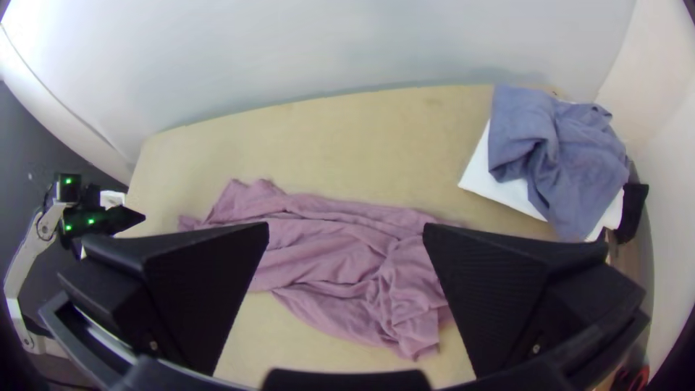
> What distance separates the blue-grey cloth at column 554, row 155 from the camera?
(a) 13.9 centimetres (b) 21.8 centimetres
(b)
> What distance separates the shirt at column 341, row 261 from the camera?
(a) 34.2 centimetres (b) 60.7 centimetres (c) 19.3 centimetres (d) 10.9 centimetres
(a)
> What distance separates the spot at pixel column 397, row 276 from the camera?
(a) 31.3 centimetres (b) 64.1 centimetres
(a)
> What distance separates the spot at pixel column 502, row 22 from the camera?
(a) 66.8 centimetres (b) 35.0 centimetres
(b)
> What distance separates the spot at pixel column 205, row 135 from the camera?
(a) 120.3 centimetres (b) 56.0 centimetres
(b)
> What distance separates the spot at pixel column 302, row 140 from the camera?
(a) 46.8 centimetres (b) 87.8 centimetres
(a)
